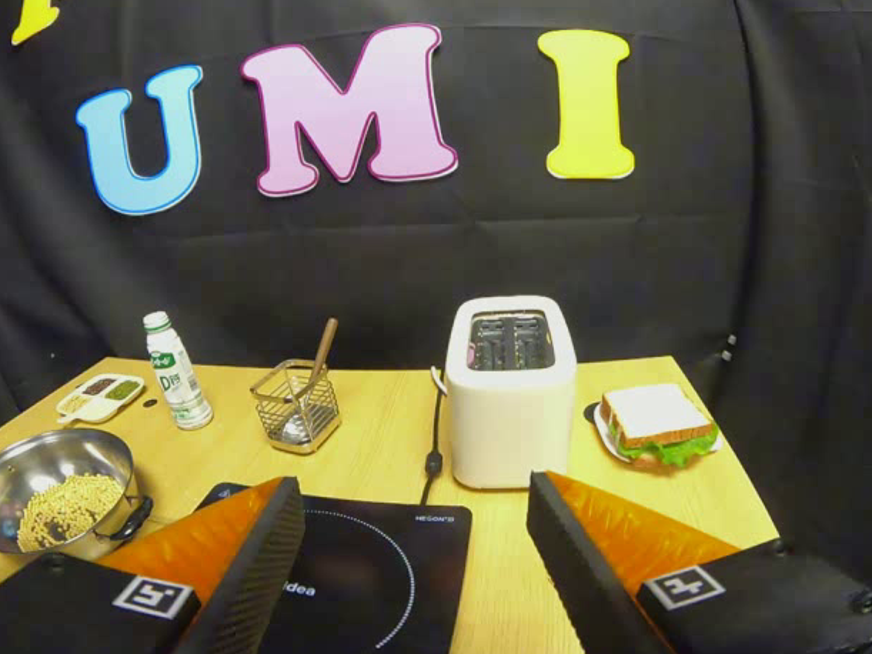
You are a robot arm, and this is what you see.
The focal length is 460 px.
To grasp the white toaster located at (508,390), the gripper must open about 0.11 metres.
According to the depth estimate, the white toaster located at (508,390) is 0.37 metres from the camera.
